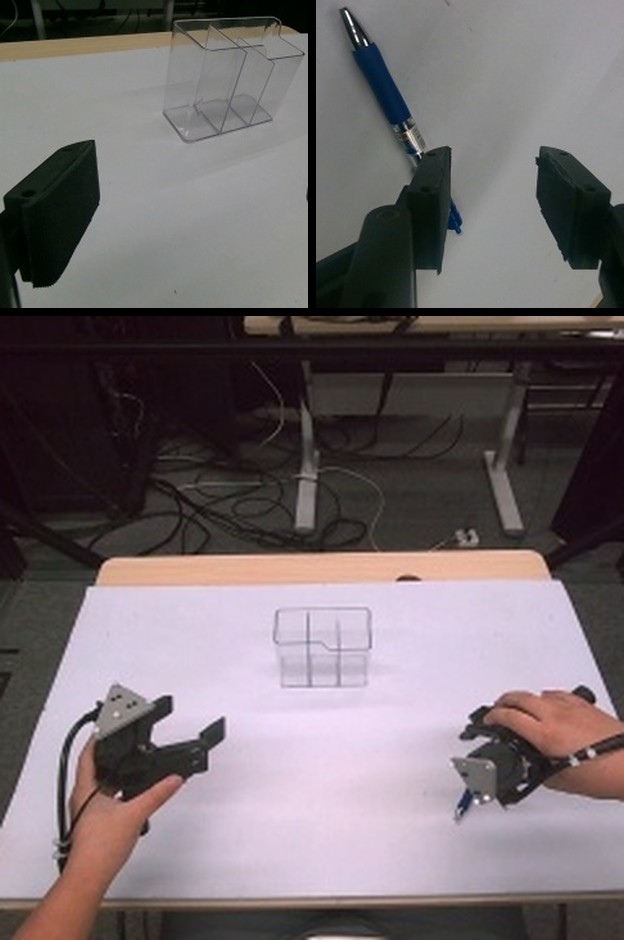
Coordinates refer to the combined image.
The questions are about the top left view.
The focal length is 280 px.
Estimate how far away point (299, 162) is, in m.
0.29
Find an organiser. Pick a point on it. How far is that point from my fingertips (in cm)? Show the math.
Where the fingertips would meet: at (210, 159), depth ~ 11.2 cm
Organiser: at (228, 77), depth ~ 25.2 cm
Ahead = object depth - fingertip depth = 25.2 - 11.2 = 14.0 cm
Right of the fingertips ~ 2.9 cm
Down from the fingertips ~ -7.1 cm
Total distance = sqrt(ahead**2 + right**2 + down**2) = sqrt(14.0**2 + 2.9**2 + (-7.1)**2) = 16.0 cm
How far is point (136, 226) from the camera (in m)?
0.21
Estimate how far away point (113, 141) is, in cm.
27.4
